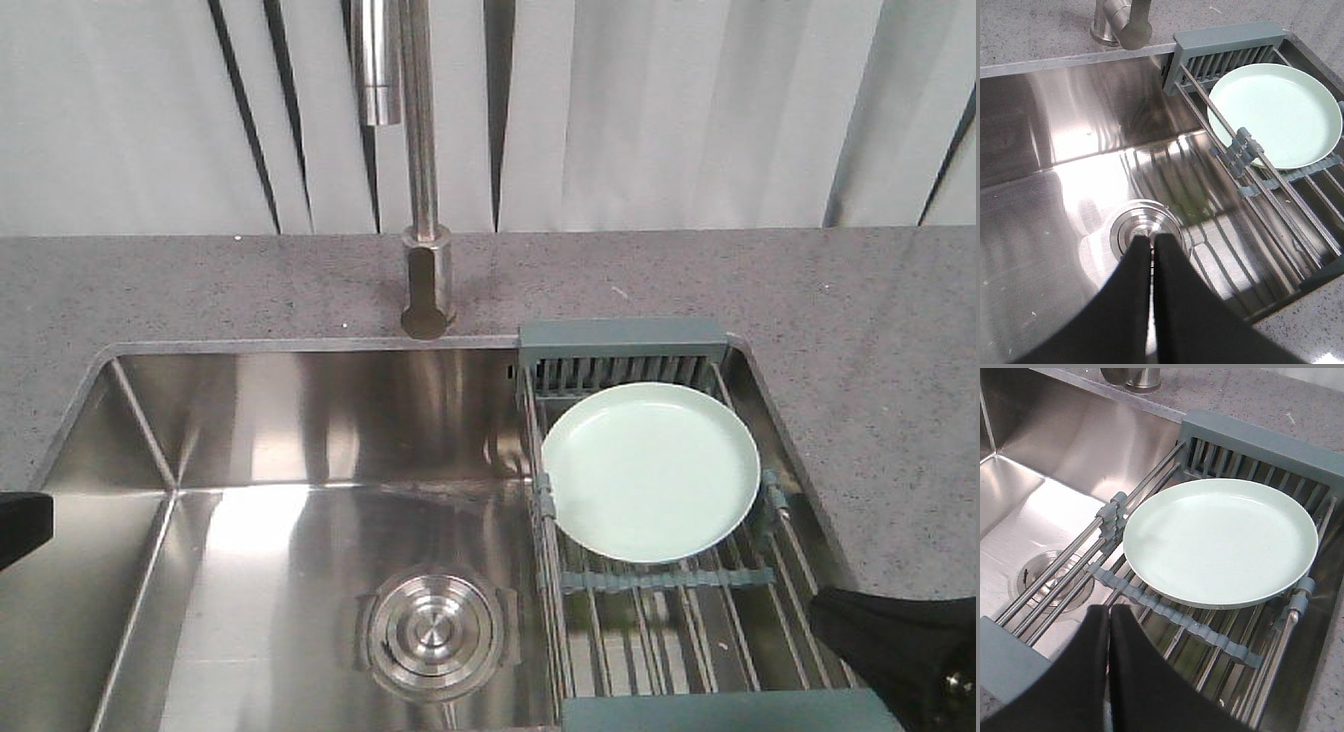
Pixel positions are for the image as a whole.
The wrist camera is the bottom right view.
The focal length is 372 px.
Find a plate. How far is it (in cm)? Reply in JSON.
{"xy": [1219, 537], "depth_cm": 40.0}
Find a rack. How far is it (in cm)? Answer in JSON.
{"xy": [1172, 611], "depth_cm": 36.3}
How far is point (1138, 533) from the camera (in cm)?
41.5
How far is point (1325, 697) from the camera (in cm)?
23.8
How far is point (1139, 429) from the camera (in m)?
0.514
